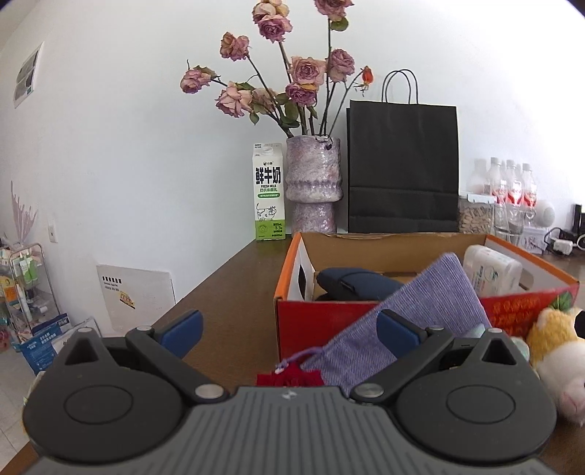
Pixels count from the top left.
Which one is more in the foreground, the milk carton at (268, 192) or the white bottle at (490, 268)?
white bottle
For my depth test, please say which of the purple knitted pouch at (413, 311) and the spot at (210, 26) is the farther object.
spot at (210, 26)
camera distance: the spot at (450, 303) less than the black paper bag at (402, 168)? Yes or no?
Yes.
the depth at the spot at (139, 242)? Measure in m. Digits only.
0.874
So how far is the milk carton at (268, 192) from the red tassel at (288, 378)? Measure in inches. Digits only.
20.3
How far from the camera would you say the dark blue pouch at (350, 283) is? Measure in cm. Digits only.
25.1
